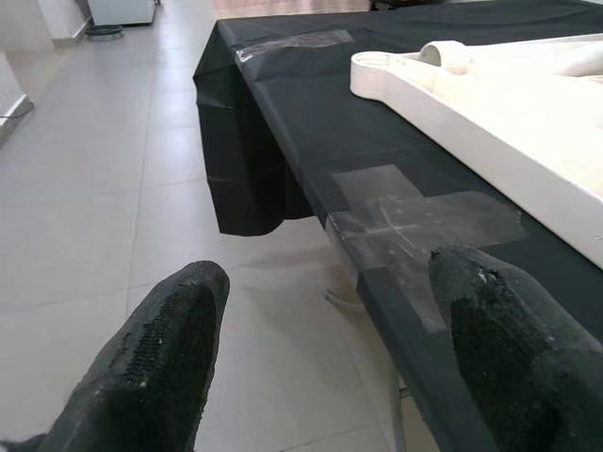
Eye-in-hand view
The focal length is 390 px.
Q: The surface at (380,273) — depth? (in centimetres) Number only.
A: 20.6
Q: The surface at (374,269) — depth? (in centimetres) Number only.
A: 20.8
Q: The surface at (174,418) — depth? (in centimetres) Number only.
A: 6.7
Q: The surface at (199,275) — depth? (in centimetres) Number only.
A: 9.0
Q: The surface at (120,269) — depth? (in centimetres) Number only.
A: 108.9
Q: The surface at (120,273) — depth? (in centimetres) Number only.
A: 107.5
